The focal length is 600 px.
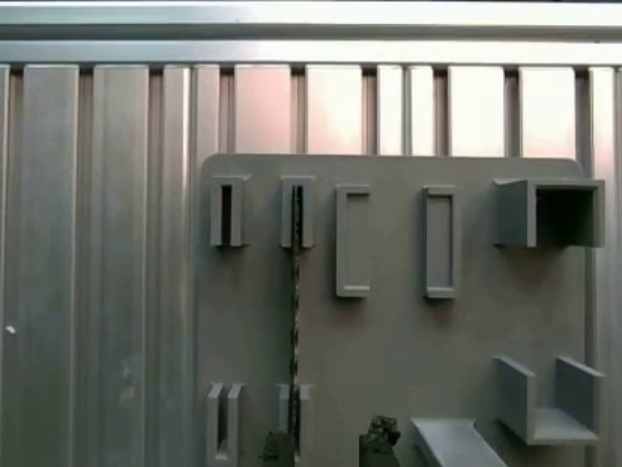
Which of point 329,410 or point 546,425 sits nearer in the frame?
point 546,425

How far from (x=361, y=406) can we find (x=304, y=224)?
104 mm

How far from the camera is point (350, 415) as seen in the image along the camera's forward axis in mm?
325

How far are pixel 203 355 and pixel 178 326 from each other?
0.021 m

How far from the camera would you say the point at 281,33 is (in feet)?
1.076

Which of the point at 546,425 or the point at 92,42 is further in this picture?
the point at 92,42

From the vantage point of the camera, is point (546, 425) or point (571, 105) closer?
point (546, 425)

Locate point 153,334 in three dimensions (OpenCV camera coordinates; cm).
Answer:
(-8.6, 5.5, 32.5)

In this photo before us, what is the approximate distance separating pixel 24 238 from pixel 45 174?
0.037 metres

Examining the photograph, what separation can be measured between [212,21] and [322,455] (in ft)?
0.802

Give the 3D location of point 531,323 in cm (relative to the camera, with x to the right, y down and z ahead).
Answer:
(11.8, 4.8, 32.8)

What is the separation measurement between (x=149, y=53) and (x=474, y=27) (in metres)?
0.182

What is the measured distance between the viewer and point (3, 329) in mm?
322

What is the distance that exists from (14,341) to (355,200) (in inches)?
7.94

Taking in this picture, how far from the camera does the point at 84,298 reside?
32.4 centimetres

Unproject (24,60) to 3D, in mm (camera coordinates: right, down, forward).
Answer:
(-161, -97, 322)

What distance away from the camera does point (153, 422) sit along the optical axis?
1.070 feet

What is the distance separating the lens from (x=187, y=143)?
326 millimetres

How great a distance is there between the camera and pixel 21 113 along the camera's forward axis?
1.066 feet

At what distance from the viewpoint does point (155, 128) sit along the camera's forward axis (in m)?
0.327

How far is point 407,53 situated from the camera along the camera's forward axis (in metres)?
0.330
